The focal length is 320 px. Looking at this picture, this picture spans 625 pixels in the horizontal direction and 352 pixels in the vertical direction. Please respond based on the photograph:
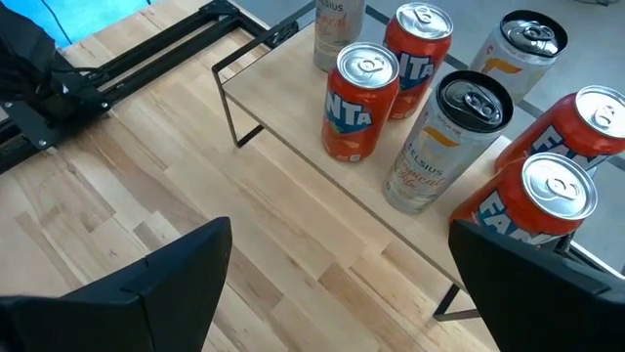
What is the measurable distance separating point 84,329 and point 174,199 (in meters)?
0.482

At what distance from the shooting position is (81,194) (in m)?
0.484

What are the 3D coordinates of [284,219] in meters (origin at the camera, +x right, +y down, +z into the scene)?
(-0.052, 0.067, 0.487)

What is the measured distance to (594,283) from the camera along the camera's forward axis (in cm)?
6.3

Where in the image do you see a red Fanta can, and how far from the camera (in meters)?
[359, 103], 0.274 meters

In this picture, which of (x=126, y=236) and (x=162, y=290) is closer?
(x=162, y=290)

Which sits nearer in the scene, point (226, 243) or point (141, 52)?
point (226, 243)

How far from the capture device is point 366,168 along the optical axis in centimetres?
36.6

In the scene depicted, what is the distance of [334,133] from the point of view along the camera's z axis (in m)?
0.327

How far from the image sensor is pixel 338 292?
0.443 metres

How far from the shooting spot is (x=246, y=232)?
474 millimetres

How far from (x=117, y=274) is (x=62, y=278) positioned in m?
0.491

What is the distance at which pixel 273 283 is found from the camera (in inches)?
17.46

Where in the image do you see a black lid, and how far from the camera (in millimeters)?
(473,104), 218 millimeters

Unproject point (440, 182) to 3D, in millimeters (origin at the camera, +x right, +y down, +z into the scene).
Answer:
(105, 6, 270)

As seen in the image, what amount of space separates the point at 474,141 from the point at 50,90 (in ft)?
1.906

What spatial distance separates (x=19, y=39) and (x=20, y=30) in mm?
14

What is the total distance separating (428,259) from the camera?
1.082ft

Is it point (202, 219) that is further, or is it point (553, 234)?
point (202, 219)
